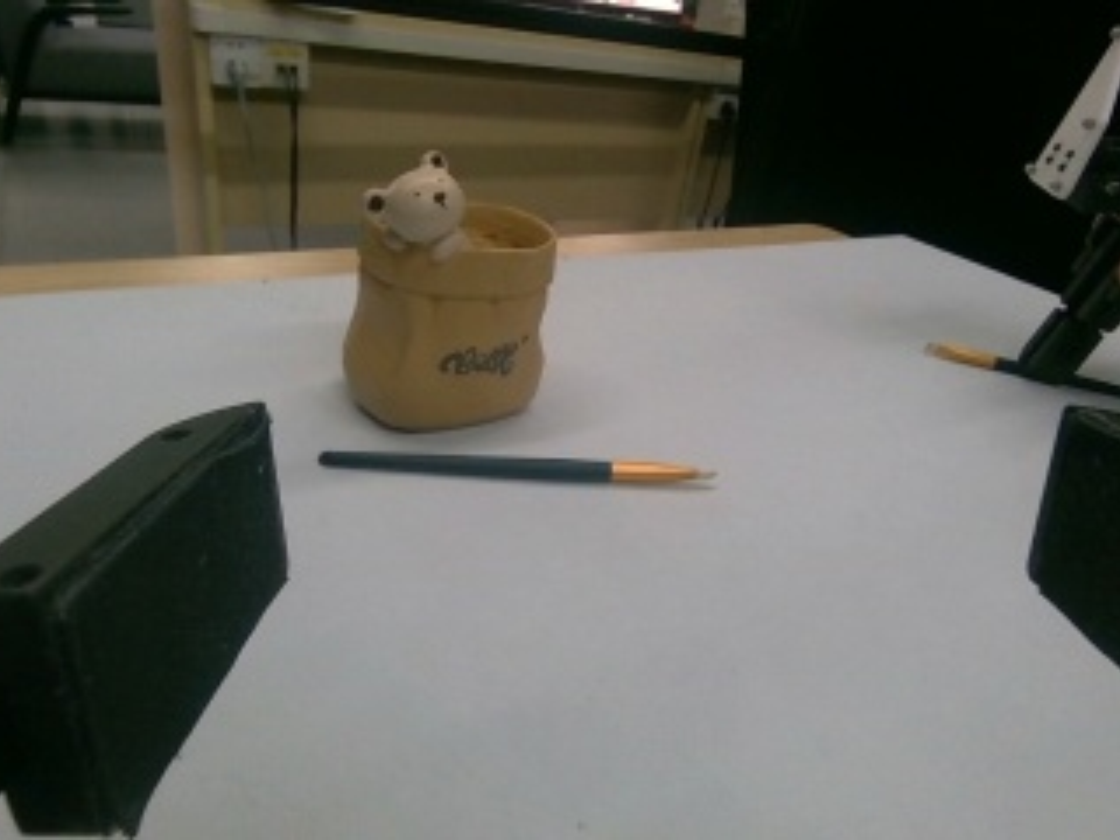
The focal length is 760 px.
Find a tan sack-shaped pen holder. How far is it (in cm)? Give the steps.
Position in the image: (446, 358)
Endpoints: (358, 308), (536, 327)
Apparent span = √((536 − 358)² + (327 − 308)²) = 179 px
Real span ≈ 7.0 cm
Depth = focal length × real span ÷ apparent span = 760 × 7.0 ÷ 179 = 29.7 cm
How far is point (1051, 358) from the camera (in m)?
0.45
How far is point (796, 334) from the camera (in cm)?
47.2
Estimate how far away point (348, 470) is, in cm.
28.1
